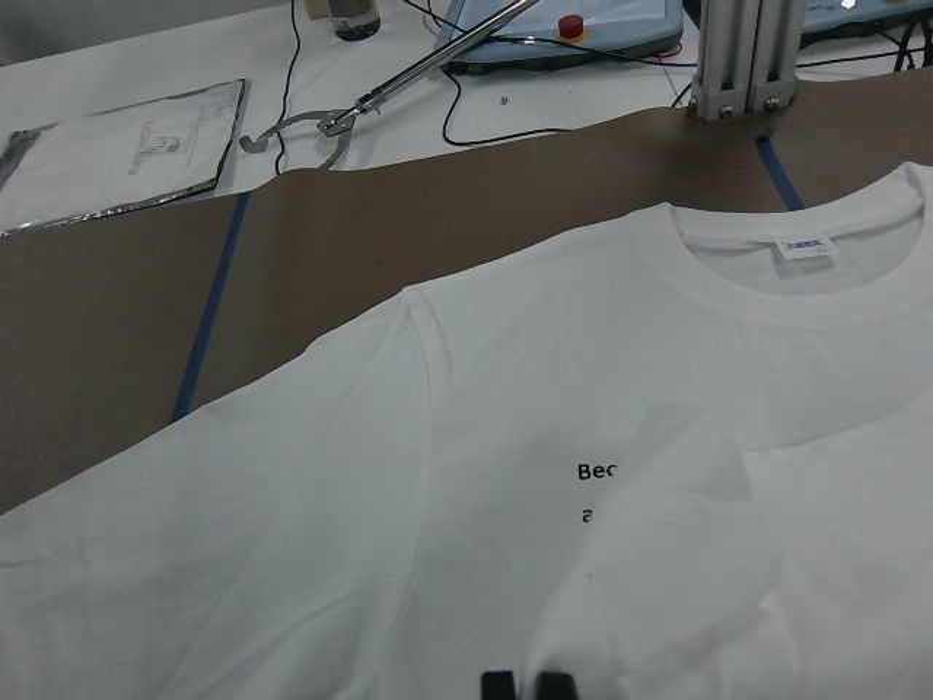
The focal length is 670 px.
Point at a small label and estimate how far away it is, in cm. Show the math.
Position in the image: (814, 247)
Endpoints: (779, 248), (834, 246)
Span in pixels = √((834 − 779)² + (248 − 246)²) = 55 px
Actual span ≈ 3.1 cm
Depth = focal length × actual span ÷ span in pixels = 670 × 3.1 ÷ 55 = 37.8 cm
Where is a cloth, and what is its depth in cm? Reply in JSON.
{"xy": [376, 524], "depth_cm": 33.9}
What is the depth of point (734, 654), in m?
0.243
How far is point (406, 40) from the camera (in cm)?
93.3
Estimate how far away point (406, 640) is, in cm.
29.7
